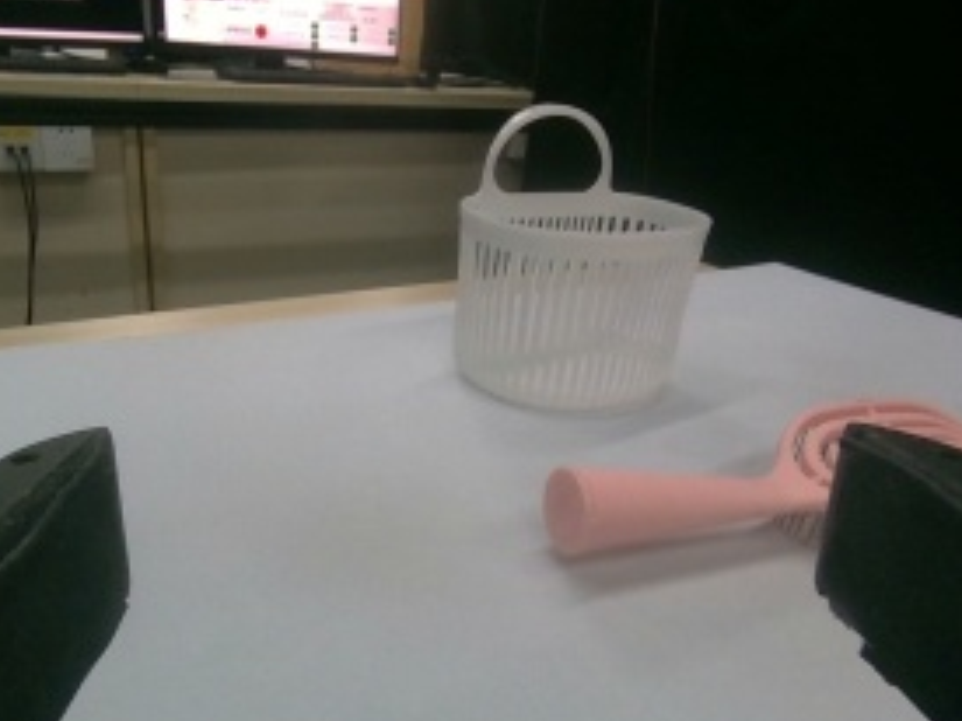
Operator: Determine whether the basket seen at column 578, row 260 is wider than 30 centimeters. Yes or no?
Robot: No.
